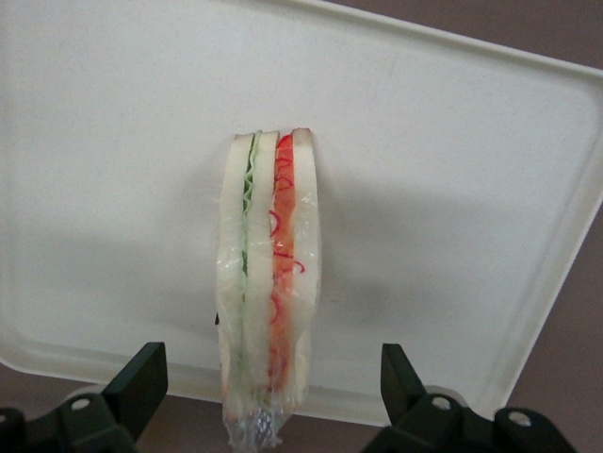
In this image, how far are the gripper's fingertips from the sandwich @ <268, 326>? 12 millimeters.
